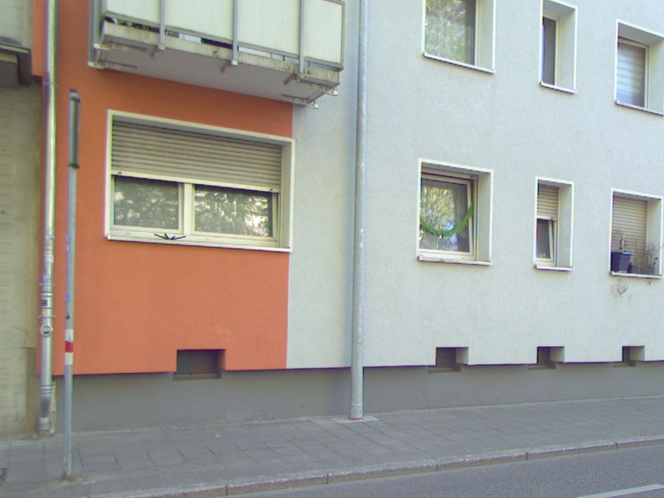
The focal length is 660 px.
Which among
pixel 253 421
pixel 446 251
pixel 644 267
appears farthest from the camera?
pixel 644 267

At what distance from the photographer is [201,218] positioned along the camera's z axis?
836 cm

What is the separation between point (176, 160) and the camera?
8.18 metres

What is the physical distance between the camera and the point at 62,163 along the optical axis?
7.21 metres

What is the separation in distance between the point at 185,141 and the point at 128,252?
152 centimetres

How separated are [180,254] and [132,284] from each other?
62 centimetres

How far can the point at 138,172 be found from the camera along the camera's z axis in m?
8.03

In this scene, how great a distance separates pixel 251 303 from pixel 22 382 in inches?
102

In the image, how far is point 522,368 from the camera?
10.0m

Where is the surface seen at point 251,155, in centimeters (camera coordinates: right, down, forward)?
(-99, -111, 857)

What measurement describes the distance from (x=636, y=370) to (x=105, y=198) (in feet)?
29.5

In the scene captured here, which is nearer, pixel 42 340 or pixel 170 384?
pixel 42 340

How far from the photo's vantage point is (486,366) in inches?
384

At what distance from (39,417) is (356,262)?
398cm

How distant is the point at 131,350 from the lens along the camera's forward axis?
753 centimetres

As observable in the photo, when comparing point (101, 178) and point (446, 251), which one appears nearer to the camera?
point (101, 178)

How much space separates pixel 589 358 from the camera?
10.7 meters

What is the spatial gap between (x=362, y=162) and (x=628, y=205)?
5.47m

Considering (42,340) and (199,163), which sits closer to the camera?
(42,340)

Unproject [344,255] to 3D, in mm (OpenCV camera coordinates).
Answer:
(171, 88, 8658)

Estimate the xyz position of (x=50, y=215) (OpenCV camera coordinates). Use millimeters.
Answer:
(-2943, -312, 7293)

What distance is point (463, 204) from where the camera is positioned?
10.1 meters

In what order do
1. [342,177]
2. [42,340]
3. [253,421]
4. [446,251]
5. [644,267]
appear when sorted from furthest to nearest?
1. [644,267]
2. [446,251]
3. [342,177]
4. [253,421]
5. [42,340]
